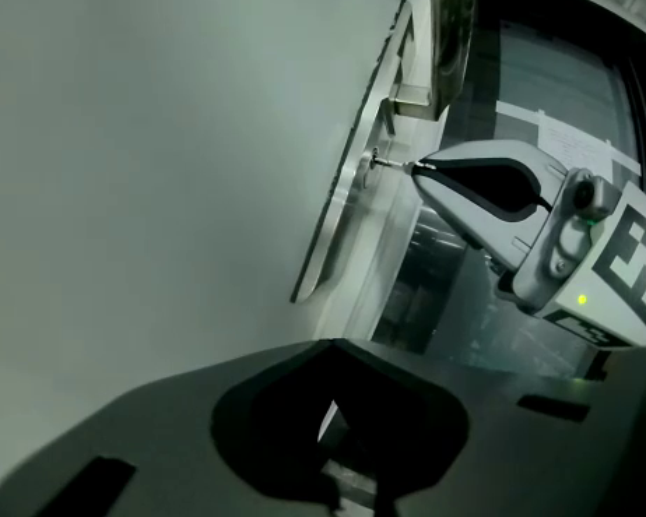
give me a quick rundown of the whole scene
A gripper with pale fingers and dark cut-outs is working close to a metal plate on the edge of a pale door or panel. A metal handle sticks out above, and there's a dark glass-like area with a taped-up sheet of paper behind. Part of a second, dark gripper-like shape fills the bottom of the view.

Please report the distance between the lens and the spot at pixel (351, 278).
23.6 centimeters

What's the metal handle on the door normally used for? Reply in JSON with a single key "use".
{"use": "opening and closing the door"}

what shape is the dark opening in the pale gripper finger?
rounded teardrop

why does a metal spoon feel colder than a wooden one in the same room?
Metal conducts heat away from your hand faster than wood does.

